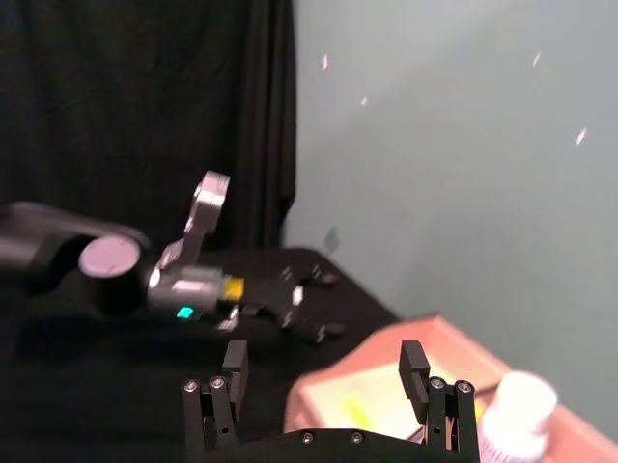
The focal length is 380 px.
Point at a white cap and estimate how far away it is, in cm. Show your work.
Location: (526, 399)
Edges: (513, 429), (535, 375)
Span in the image = sqrt((535 - 513)**2 + (429 - 375)**2) = 58 px
True span ~ 4.2 cm
Depth = focal length * true span / span in the image = 380 * 4.2 / 58 = 27.5 cm
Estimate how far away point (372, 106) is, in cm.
75.5
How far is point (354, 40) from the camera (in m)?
0.791
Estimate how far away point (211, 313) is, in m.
0.435
